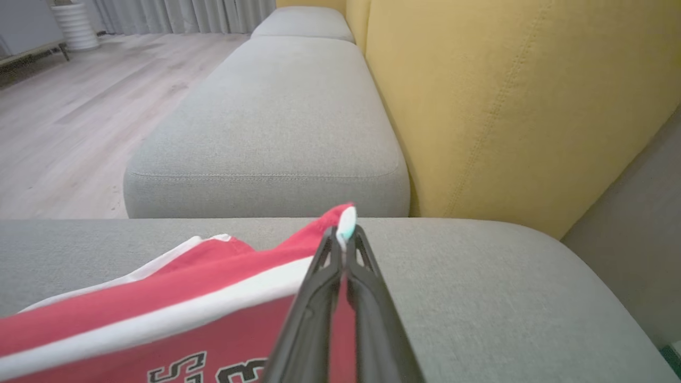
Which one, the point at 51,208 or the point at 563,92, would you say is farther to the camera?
the point at 51,208

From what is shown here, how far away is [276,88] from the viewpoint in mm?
675

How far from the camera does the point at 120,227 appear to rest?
0.323m

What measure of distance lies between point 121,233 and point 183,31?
3537 mm

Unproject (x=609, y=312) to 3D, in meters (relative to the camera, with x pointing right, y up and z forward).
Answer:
(0.293, -0.108, 0.272)

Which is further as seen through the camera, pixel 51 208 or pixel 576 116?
pixel 51 208

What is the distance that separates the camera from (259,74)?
2.448ft

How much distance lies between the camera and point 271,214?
48.1 centimetres

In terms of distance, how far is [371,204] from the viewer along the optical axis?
1.623 ft

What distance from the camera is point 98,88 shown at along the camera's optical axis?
5.235 ft

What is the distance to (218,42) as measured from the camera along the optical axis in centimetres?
251.0

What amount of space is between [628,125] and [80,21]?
11.544 ft

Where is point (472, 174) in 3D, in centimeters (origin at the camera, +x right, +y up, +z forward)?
(21.0, 6.3, 41.7)

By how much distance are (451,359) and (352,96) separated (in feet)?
2.099

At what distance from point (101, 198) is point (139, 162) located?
63.5 cm

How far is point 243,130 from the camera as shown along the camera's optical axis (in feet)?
1.699

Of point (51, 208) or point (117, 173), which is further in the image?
point (117, 173)
